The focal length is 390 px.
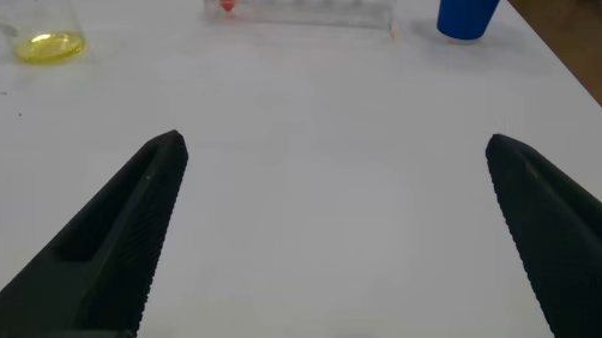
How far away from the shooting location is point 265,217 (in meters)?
0.28

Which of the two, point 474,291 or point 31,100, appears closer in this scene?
point 474,291

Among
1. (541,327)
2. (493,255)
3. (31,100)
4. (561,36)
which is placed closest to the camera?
(541,327)

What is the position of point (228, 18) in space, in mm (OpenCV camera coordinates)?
(-96, -200, 514)

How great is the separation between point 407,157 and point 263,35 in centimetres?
25.9

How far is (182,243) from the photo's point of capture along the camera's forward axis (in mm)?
265

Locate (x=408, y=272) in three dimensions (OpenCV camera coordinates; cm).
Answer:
(7.0, 6.8, 25.3)

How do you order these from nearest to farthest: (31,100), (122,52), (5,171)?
(5,171) < (31,100) < (122,52)

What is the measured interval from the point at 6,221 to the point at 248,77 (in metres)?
0.25

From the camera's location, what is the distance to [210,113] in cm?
36.7

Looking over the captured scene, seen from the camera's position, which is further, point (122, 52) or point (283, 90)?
point (122, 52)

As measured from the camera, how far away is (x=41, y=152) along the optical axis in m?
0.32

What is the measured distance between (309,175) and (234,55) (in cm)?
20.6

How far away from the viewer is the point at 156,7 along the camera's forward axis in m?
0.53

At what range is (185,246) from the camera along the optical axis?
263 millimetres

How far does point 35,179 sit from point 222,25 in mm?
295

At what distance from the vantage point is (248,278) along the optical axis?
24.8cm

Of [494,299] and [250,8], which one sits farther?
[250,8]

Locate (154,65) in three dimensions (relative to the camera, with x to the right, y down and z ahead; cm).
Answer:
(-16.0, -11.3, 42.4)

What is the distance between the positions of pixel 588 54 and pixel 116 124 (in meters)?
2.40

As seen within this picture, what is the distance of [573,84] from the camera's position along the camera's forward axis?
1.366ft

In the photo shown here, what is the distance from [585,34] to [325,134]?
2526 millimetres

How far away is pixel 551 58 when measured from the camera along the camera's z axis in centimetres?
45.7
